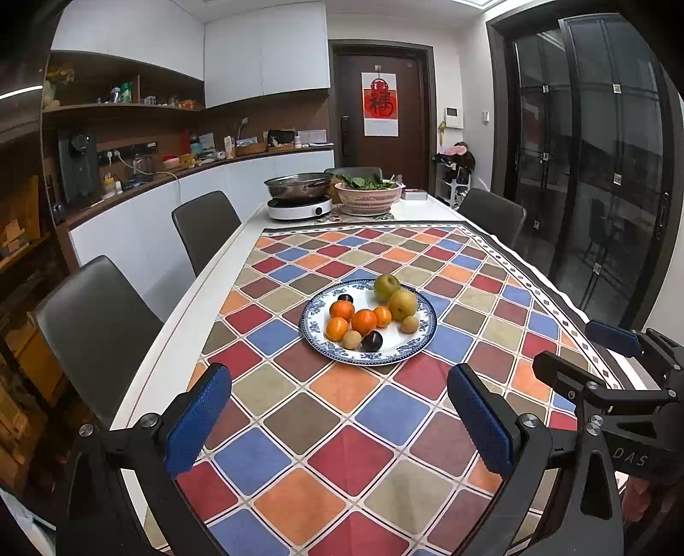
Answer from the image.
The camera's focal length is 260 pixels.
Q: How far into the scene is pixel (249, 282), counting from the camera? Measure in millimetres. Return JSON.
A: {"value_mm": 558}
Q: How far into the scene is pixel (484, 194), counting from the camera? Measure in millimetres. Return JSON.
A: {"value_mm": 888}
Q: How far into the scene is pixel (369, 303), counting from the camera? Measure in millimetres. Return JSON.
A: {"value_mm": 465}
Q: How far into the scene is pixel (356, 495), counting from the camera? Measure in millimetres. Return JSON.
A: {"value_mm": 197}
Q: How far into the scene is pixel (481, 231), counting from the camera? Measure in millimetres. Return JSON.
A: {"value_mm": 790}
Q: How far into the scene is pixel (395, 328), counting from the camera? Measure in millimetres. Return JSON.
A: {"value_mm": 404}
